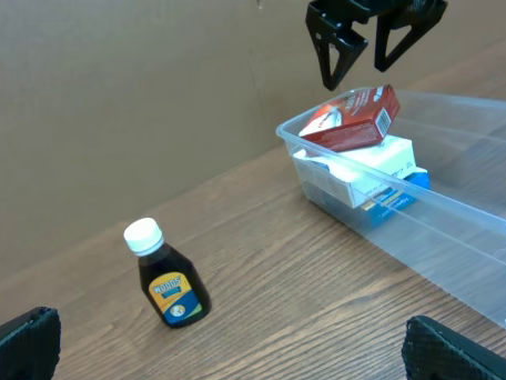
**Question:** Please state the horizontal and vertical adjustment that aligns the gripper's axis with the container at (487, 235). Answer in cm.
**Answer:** 14.9cm to the right, 3.6cm down

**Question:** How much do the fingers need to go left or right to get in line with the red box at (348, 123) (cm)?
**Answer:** 11.5cm to the right

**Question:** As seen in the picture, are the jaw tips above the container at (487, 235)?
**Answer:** nope

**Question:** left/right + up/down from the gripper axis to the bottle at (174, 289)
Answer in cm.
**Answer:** 5.1cm to the left, 14.3cm down

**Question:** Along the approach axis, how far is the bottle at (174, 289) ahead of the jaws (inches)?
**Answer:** 7.3in

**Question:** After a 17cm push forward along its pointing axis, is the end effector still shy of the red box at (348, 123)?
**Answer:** yep

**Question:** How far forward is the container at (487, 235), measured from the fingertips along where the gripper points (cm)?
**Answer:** 10.7cm

